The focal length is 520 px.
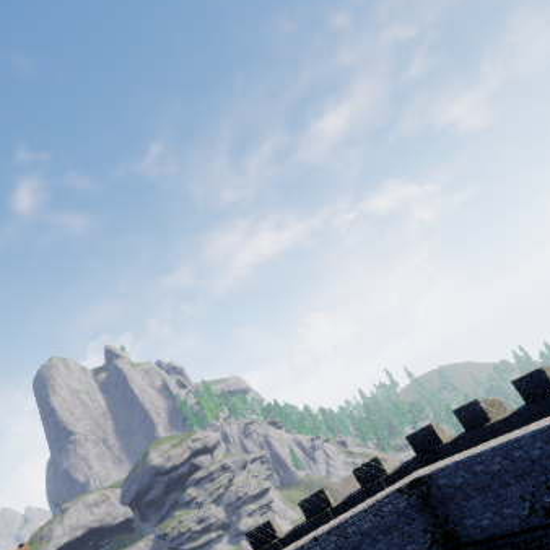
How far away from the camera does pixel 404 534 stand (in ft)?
59.1

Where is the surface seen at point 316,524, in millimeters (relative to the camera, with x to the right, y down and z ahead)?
(1817, 11146, 22245)

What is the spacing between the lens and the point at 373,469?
22775mm

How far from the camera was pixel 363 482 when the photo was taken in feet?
74.4

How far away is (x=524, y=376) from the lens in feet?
63.6

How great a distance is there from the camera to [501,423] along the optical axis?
65.6ft

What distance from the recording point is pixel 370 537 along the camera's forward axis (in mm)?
18140

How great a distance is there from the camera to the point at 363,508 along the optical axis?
726 inches

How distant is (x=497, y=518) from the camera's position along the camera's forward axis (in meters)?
16.4

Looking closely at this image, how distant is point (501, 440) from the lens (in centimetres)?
1623
